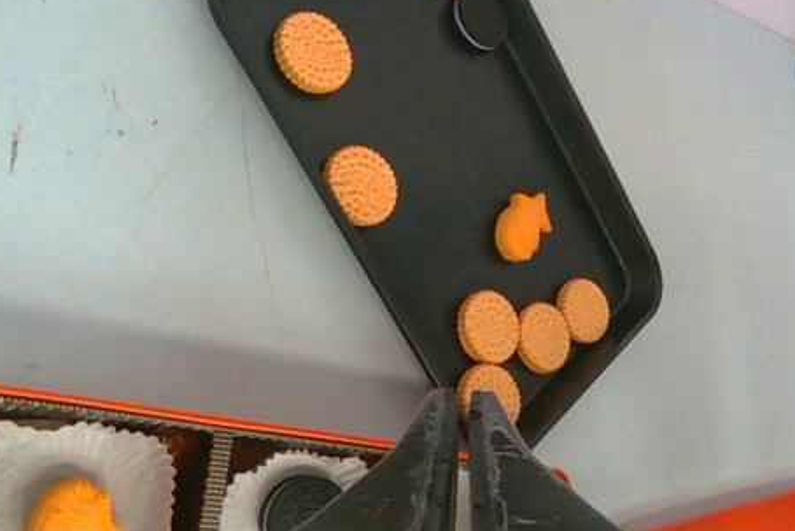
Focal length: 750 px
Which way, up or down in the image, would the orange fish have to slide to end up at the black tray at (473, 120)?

up

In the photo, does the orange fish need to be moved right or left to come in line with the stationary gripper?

left

